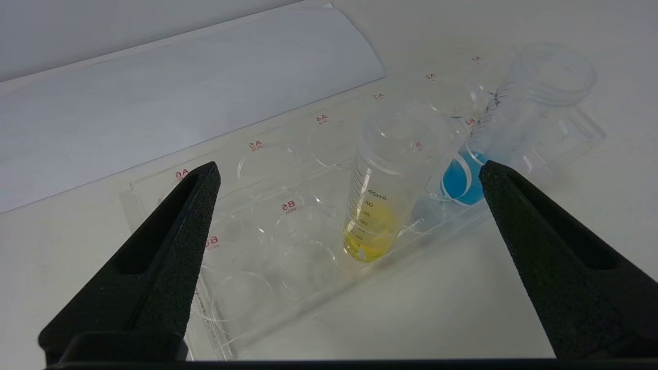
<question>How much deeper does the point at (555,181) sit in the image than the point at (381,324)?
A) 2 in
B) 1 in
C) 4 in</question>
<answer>A</answer>
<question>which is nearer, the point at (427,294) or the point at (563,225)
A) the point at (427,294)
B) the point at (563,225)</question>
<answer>B</answer>
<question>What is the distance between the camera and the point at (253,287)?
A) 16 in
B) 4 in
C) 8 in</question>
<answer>C</answer>
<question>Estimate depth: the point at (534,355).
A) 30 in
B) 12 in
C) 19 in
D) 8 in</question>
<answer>D</answer>
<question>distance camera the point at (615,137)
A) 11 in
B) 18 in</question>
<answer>A</answer>
